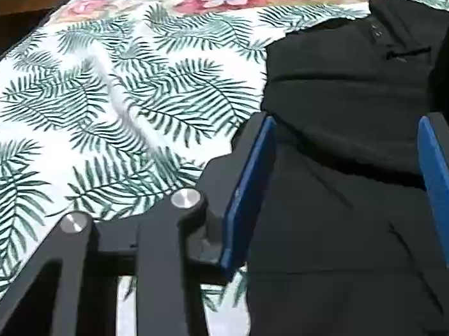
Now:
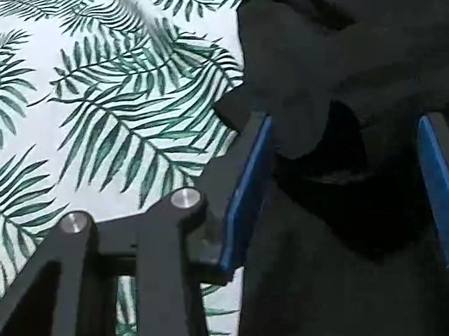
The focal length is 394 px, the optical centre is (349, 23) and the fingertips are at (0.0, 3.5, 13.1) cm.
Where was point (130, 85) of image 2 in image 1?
[140, 206]
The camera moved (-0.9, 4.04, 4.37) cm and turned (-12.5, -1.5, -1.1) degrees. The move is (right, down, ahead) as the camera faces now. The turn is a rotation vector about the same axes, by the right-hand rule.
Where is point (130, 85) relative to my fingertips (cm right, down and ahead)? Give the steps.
Same point in image 1: (140, 206)
Lens distortion: too large to triangulate
Depth ≈ 23.6 cm
Right of the camera ≈ -14.9 cm
Down from the camera ≈ 4.2 cm
Offset = (right, down, depth) - fingertips = (-14.9, 4.2, 23.6) - (0.0, 3.5, 13.1) = (-14.9, 0.7, 10.5) cm
Would the fingertips close on that exact spot? no
